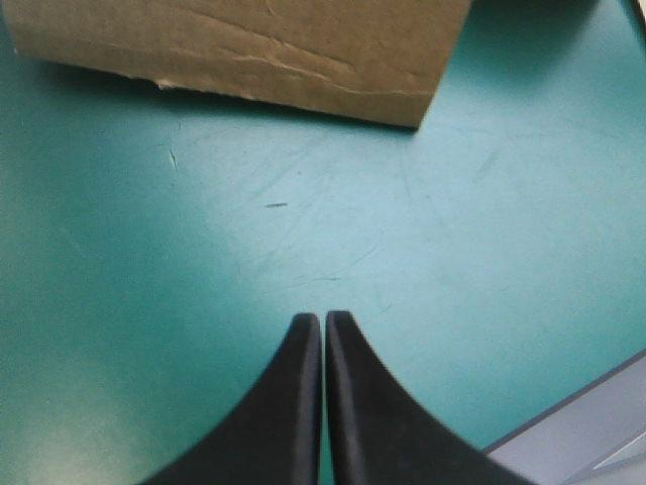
The actual distance between the box seen at (x=253, y=45) and the teal-green cover seen at (x=203, y=232) is close to 79 millimeters.
The camera is separated from the box seen at (x=253, y=45) by 198 millimeters.
Seen from the camera, the teal-green cover seen at (x=203, y=232) lies at a depth of 210 millimeters.
From the lens, point (x=181, y=400) is about 192 millimeters away.
